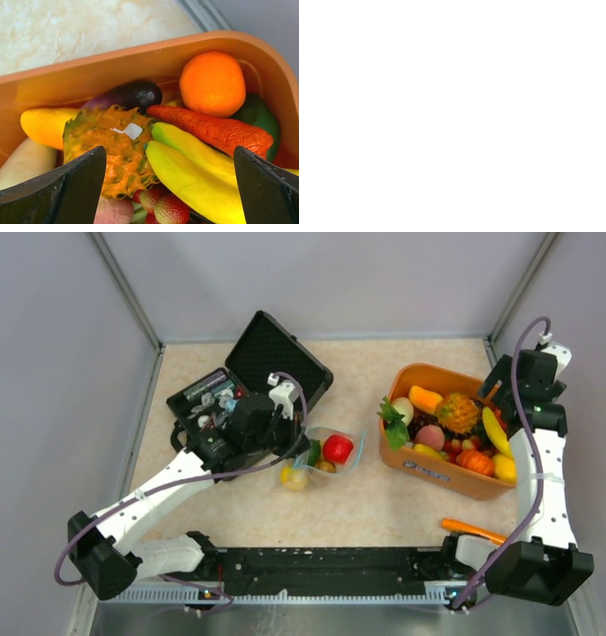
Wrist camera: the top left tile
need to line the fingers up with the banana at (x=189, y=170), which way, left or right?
right
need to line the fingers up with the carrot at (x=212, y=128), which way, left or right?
right
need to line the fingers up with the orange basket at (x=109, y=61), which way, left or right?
left
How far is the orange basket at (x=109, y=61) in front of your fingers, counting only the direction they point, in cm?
Approx. 12.3cm.
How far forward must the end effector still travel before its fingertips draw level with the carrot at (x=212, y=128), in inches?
Close to 2.3in.
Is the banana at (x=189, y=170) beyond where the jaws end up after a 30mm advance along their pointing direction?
no
